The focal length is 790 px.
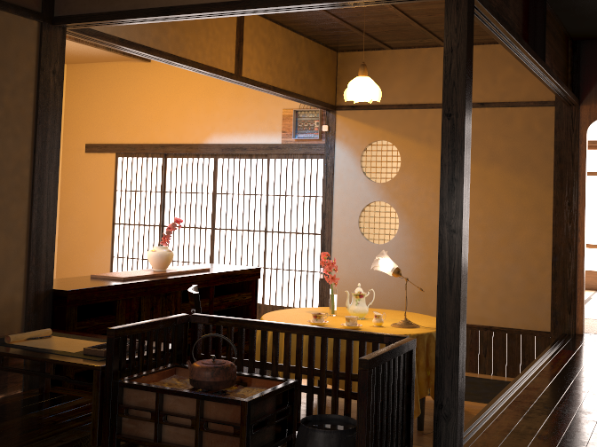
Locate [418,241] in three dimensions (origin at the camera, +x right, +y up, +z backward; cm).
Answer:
(114, -17, -748)

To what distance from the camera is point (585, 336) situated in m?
6.74

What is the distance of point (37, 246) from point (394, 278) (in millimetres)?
3997

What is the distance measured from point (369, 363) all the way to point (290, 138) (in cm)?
537

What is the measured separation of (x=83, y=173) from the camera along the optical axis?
930cm

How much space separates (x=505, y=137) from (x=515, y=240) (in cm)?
95

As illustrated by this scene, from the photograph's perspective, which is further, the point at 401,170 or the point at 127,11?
the point at 401,170

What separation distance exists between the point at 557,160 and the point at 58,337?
4635 mm

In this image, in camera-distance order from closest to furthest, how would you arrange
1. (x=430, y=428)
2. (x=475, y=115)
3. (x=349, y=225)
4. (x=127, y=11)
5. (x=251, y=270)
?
(x=127, y=11), (x=430, y=428), (x=251, y=270), (x=475, y=115), (x=349, y=225)

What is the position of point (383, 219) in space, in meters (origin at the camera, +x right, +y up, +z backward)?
(1.02, 0.05, -9.43)

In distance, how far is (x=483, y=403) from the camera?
242 inches

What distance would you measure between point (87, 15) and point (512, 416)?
10.2 ft

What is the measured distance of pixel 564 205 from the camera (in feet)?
22.5

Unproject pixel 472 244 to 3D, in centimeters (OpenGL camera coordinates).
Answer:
(160, -19, -725)

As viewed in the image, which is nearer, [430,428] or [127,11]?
[127,11]

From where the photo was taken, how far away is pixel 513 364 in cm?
709

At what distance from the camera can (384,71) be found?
761 cm

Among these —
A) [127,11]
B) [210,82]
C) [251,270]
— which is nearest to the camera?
[127,11]

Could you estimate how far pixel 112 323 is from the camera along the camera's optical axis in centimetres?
485

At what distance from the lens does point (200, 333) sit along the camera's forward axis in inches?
154

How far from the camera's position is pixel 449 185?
3.37 meters

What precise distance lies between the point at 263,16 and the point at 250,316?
246cm
